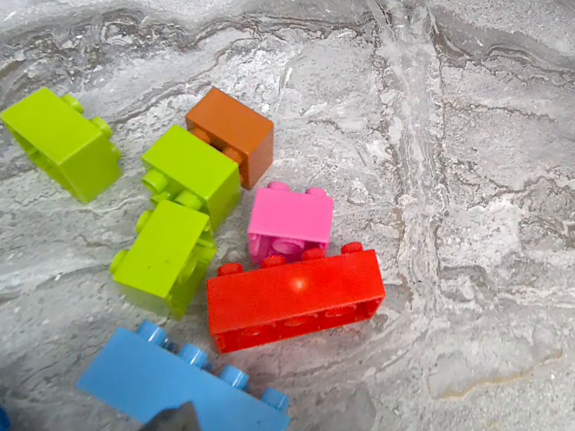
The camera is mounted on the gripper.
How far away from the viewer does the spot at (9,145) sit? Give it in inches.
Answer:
9.5 in
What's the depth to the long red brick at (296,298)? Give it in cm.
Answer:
17.8 cm
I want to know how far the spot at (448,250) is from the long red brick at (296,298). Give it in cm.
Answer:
8.7 cm
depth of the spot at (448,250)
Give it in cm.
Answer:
21.9 cm
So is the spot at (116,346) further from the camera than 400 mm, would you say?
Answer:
no
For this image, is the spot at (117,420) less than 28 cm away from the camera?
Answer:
yes
